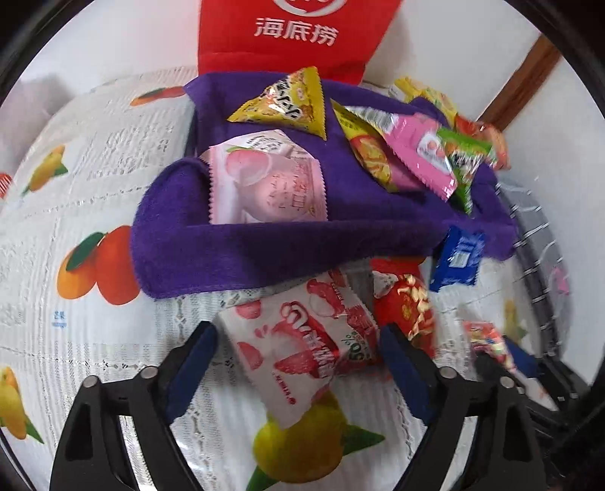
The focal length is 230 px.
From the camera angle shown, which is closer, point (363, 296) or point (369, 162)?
point (363, 296)

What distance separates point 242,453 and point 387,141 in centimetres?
20.5

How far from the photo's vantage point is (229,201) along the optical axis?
0.115 meters

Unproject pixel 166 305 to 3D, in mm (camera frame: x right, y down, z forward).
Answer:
(-73, 24, 113)

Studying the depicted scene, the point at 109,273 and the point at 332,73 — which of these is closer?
the point at 109,273

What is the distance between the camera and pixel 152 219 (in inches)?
3.77

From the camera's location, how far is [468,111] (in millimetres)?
399

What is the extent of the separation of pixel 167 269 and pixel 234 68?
263mm

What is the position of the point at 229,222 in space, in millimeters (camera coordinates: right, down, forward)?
(-35, -21, 115)

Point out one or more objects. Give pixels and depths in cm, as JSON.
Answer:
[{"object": "strawberry packet", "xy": [302, 340], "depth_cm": 11.0}]

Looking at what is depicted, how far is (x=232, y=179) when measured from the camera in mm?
117

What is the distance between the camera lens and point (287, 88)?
14.9cm

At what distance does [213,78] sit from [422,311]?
27.3 centimetres

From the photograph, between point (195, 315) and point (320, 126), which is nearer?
point (195, 315)

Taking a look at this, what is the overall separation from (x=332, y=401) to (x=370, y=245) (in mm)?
92

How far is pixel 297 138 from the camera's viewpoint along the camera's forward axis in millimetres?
185

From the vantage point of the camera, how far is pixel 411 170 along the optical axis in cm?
13.5

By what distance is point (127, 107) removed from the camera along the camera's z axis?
176 mm
